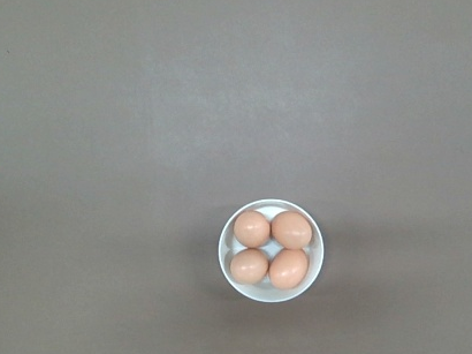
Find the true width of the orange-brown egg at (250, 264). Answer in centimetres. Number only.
4.3
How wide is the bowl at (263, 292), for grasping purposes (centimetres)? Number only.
12.0
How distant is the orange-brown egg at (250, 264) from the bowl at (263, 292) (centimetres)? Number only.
3.9
